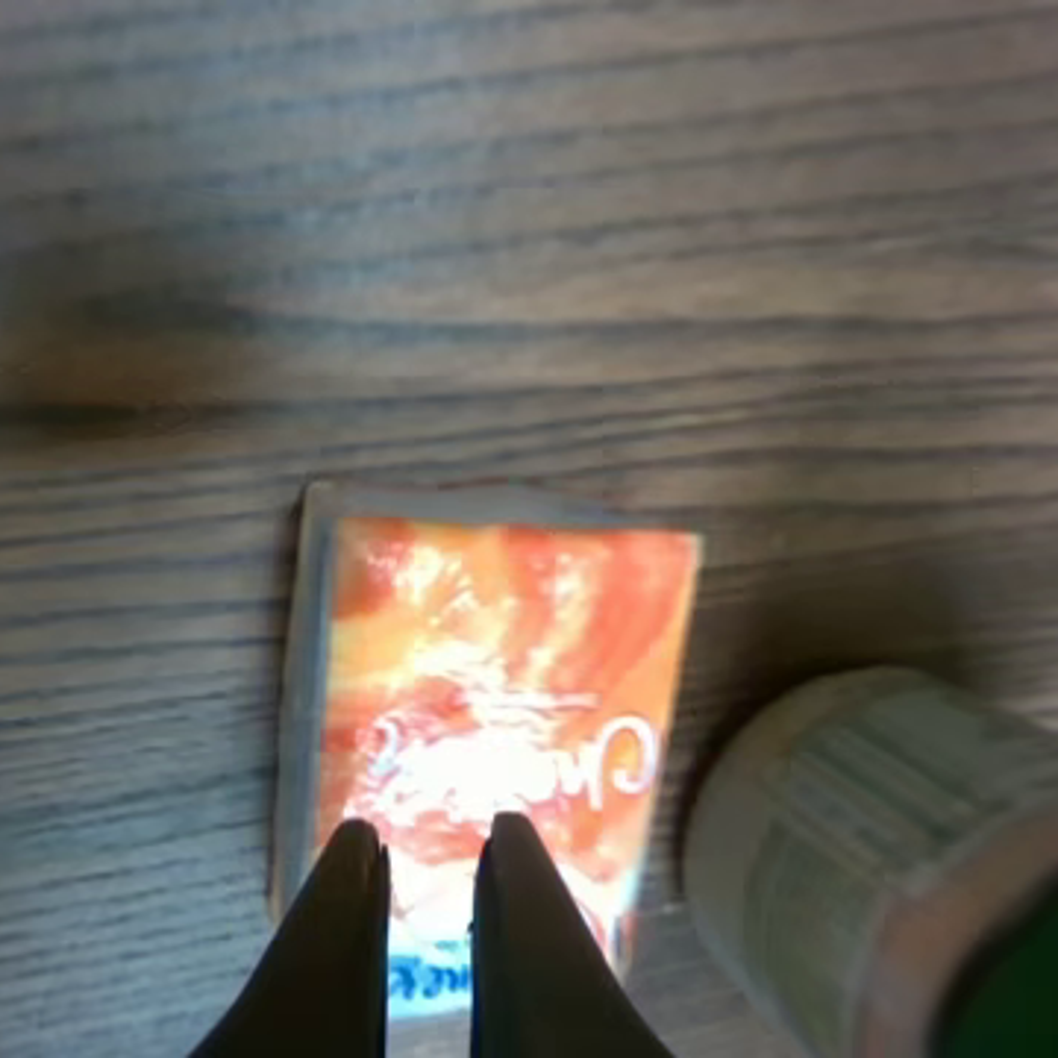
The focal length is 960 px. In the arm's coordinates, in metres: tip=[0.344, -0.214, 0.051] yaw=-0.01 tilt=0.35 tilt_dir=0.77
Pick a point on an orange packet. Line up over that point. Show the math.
Orange packet: pixel (489, 615)
Spot straight below the gripper: (351, 742)
Error right in the picture: about 0.019 m
Error up in the picture: about 0.016 m
Picture right, in the arm's axes = (cos(yaw), sin(yaw)) = (cos(-0.01), sin(-0.01)) = (1.000, -0.010)
Picture up, in the arm's axes = (-sin(yaw), cos(yaw)) = (0.010, 1.000)
Move = error right * picture right + error up * picture up = 0.019 * (1.000, -0.010) + 0.016 * (0.010, 1.000) = (0.019, 0.016) m
Target = tip + move = (0.344, -0.214) + (0.019, 0.016) = (0.363, -0.198) m
Length of the move = sqrt(0.019^2 + 0.016^2) = 0.025 m
Lined up before moving (within 0.02 m)? 0.025 >= 0.02, so no
